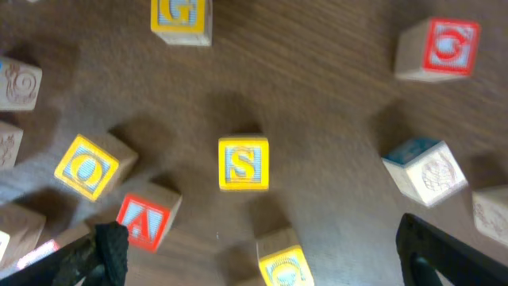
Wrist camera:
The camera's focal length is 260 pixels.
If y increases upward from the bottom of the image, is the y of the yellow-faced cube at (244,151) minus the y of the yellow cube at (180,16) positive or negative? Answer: Negative.
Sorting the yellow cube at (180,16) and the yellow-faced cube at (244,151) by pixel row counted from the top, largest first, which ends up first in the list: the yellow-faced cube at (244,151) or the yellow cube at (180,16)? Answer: The yellow-faced cube.
